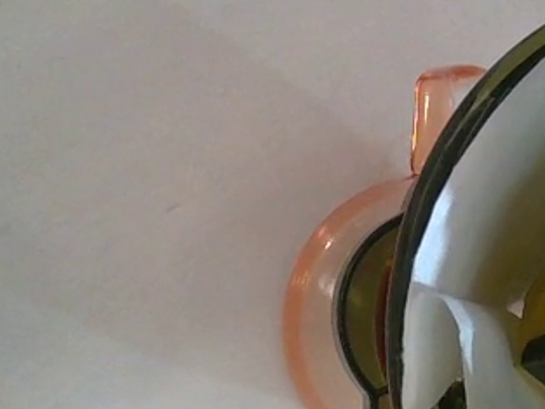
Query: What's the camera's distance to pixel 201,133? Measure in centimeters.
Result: 25.1 centimeters
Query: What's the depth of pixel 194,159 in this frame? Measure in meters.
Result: 0.250 meters
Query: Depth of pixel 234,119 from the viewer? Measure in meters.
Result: 0.253 meters
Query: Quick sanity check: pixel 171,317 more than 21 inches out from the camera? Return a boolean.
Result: false
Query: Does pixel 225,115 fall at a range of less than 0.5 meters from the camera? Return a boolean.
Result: true
